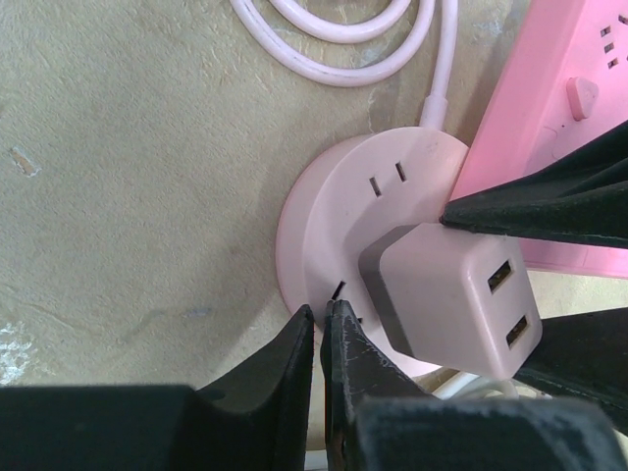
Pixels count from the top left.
If y coordinates were measured upward from the bottom edge of the photo, which of the round pink socket hub or the plug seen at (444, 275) would have the smaller y?
The plug

Moving your eyes upward from the bottom of the picture, which do you hit first: the round pink socket hub or the plug?
The plug

Would the horizontal pixel coordinate of the centre be larger than that of the plug?
No

